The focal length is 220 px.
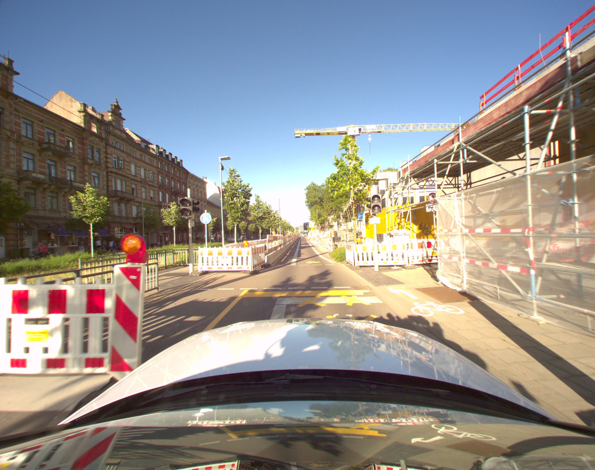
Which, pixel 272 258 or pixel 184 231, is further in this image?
pixel 184 231

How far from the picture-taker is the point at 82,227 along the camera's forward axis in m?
25.8

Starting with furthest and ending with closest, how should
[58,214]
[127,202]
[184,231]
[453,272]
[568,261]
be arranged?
[184,231]
[127,202]
[58,214]
[453,272]
[568,261]

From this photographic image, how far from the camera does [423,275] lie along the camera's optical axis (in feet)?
24.2

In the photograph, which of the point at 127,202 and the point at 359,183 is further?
the point at 127,202

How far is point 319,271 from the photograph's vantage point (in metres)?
9.37

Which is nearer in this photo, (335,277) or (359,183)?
(335,277)

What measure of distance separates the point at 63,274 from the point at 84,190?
26.8 metres

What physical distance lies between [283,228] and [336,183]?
1685 inches

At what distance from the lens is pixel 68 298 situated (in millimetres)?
2428

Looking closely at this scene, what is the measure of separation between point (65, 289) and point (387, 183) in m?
28.3

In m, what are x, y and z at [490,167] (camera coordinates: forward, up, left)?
(11.73, 3.43, -9.96)

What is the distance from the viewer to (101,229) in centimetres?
3259

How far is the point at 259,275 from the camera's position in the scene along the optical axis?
8624 mm

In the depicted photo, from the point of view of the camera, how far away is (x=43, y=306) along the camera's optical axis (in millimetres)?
2460

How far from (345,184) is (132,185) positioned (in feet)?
137

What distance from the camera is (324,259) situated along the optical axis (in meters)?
14.1

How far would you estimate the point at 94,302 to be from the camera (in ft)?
7.95

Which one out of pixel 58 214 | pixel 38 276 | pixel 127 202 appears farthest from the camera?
pixel 127 202

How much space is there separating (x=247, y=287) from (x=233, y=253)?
291cm

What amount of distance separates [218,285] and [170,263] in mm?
6478

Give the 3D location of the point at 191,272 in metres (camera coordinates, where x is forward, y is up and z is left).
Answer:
(9.01, -1.57, 4.46)

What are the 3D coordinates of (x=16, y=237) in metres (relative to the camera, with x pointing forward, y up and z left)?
(23.09, -0.41, 29.59)
